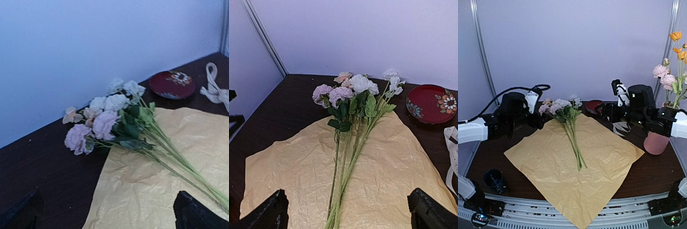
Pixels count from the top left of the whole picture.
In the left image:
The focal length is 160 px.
What's the approach-axis offset to the pale round flowers at (x=105, y=121) from the fingertips, in centimetres?
Answer:
26.6 centimetres
Side offset from my fingertips to the pale round flowers at (x=105, y=121), in centimetres?
Answer:
0.7 centimetres to the left
